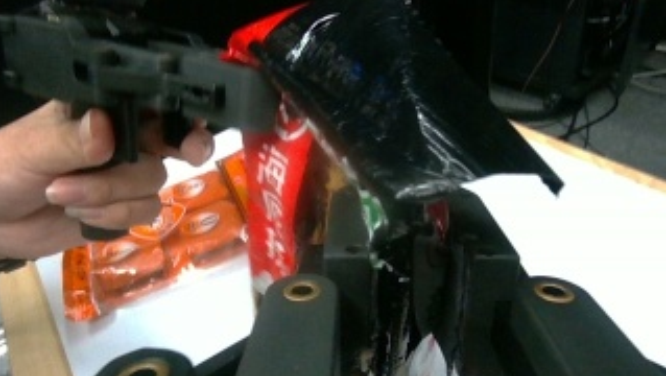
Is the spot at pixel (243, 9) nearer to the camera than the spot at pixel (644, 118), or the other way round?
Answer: the spot at pixel (243, 9)
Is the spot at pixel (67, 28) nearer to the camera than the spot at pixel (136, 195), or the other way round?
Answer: the spot at pixel (67, 28)
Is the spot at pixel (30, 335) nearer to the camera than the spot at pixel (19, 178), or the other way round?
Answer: the spot at pixel (19, 178)
